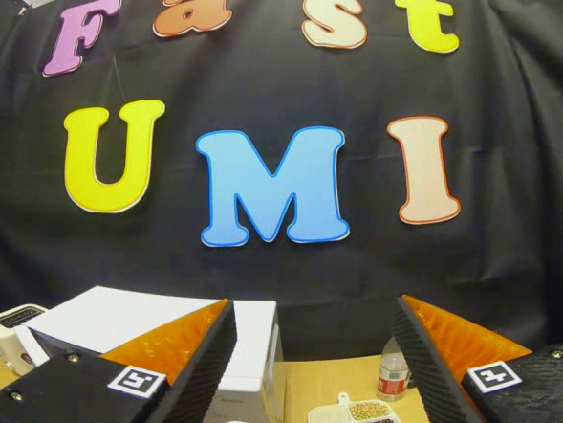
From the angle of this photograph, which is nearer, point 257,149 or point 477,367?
point 477,367

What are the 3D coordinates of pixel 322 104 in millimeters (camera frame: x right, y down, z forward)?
(98, -293, 701)

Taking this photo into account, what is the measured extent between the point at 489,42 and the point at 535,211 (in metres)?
0.593

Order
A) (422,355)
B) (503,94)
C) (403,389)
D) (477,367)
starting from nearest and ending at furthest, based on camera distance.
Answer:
(477,367)
(422,355)
(403,389)
(503,94)

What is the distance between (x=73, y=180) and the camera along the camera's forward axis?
677 millimetres

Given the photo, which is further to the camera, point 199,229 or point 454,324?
point 199,229

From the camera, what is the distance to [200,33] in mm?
663

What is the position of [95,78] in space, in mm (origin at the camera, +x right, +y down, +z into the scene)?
(-534, -390, 661)

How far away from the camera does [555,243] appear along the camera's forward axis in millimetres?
554

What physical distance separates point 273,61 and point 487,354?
2.556 feet

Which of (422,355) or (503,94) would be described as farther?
(503,94)

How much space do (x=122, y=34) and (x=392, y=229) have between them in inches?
37.74

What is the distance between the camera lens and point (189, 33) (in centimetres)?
66.2

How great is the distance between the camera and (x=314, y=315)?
0.719m

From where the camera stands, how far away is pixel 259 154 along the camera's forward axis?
0.706 meters

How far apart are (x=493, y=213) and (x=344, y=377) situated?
1.938 feet

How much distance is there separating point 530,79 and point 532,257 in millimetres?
572

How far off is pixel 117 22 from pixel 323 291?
103.2 centimetres

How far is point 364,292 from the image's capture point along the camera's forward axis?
715mm

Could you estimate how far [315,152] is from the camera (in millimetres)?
708

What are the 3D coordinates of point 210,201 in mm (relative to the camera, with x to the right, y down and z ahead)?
(-166, -24, 709)

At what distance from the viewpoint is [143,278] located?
2.337 feet

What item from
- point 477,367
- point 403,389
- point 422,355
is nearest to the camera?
point 477,367
